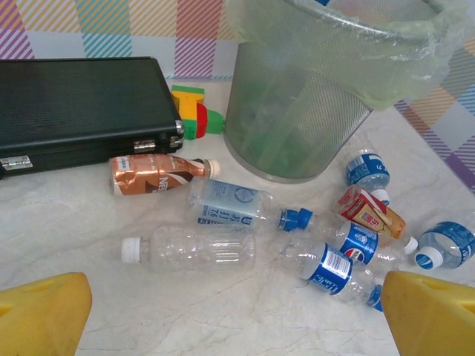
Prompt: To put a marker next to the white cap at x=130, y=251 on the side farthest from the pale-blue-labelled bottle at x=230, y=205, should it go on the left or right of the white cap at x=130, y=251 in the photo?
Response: left

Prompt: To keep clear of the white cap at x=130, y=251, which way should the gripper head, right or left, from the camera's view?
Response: right

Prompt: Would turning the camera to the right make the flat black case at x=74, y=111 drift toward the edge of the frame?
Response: yes

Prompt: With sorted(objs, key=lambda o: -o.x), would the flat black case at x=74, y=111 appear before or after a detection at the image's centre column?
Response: after

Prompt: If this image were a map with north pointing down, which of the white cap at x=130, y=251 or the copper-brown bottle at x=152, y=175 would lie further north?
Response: the white cap

